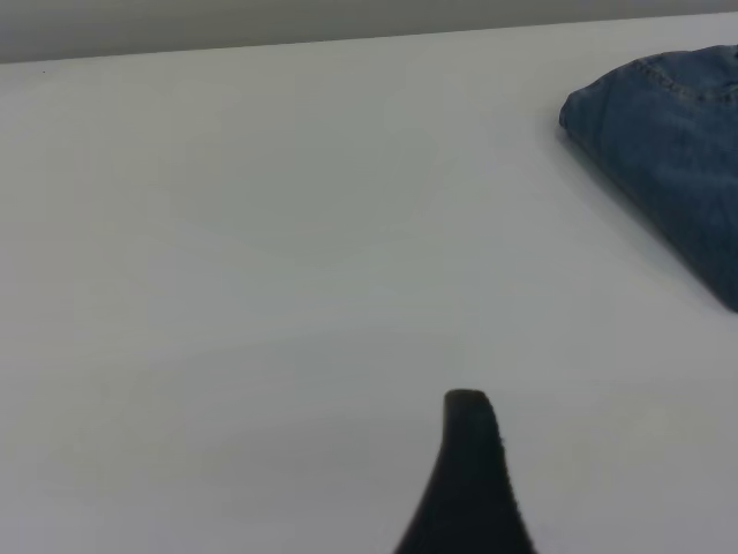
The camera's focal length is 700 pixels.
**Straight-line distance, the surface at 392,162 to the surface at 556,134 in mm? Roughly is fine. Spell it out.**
One hundred fifty-three millimetres.

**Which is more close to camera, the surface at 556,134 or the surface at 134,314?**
The surface at 134,314.

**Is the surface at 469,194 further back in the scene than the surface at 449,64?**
No.

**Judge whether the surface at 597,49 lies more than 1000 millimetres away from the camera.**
No.

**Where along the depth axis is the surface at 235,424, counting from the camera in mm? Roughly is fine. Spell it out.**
Four hundred sixty-eight millimetres.

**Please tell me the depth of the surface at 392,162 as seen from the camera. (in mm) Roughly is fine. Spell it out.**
Six hundred nineteen millimetres.

